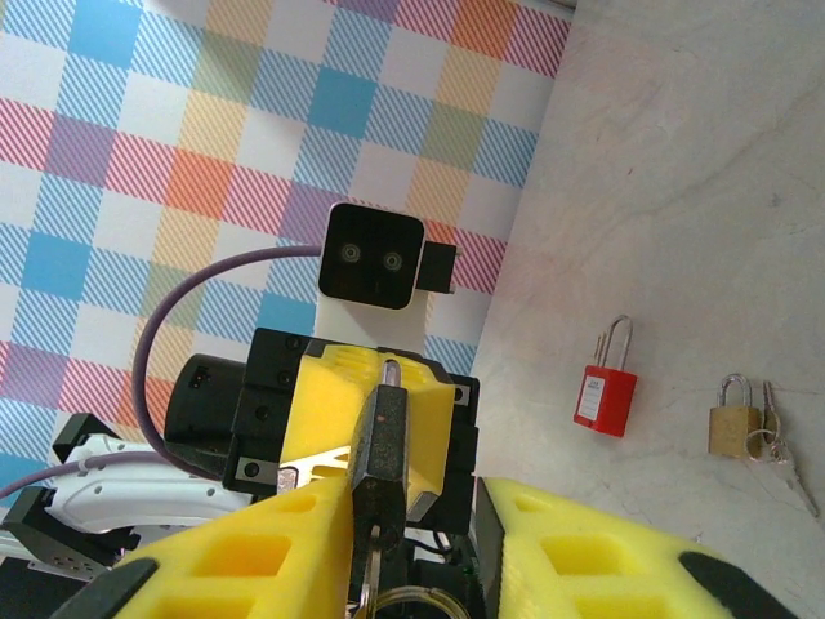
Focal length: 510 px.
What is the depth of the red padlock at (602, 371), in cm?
38.0
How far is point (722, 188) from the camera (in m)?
0.316
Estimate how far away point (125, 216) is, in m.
0.756
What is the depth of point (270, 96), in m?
0.753
